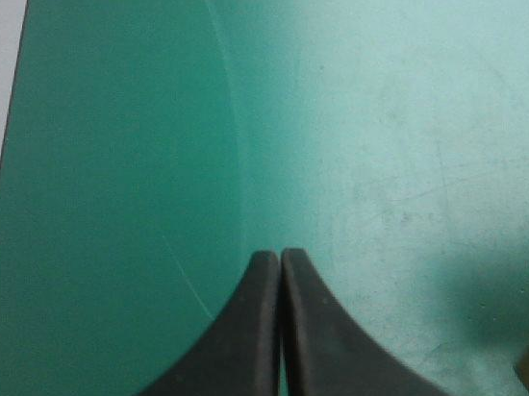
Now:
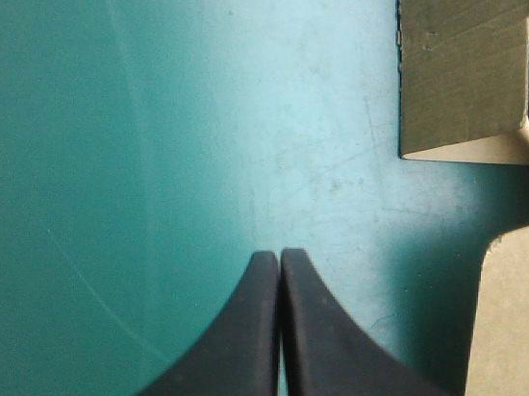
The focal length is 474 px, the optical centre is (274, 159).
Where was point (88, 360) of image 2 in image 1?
[186, 347]
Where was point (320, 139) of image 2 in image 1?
[394, 176]
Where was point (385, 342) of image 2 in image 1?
[447, 366]
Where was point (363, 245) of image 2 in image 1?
[430, 273]
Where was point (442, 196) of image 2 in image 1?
[509, 235]
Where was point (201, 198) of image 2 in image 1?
[287, 218]
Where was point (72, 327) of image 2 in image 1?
[175, 316]
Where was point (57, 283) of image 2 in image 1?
[166, 278]
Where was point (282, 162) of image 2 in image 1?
[359, 193]
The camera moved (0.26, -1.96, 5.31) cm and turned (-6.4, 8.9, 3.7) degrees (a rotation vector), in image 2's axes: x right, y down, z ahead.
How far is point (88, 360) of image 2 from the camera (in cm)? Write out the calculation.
In image 1: (186, 347)
Lens distortion: small
Without the rotation = (186, 347) rotated by (6.4, -8.9, -3.7) degrees = (123, 302)
Shift in y = 302 - 360 = -58 px
Pixels from centre = 302 - 159 = 143 px
Depth = (focal length * move down - pixels from centre * move ahead) / shift = (474 * (-1.96) - 143 * 5.31) / (-58) = (-929.04 - 759.33) / (-58) = -1688.37 / (-58) = 29.1 cm
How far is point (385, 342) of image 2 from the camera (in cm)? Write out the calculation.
In image 1: (447, 366)
Lens distortion: small
Without the rotation = (447, 366) rotated by (6.4, -8.9, -3.7) degrees = (373, 290)
Shift in y = 290 - 342 = -52 px
Pixels from centre = 290 - 159 = 131 px
Depth = (focal length * move down - pixels from centre * move ahead) / shift = (474 * (-1.96) - 131 * 5.31) / (-52) = (-929.04 - 695.61) / (-52) = -1624.65 / (-52) = 31.2 cm
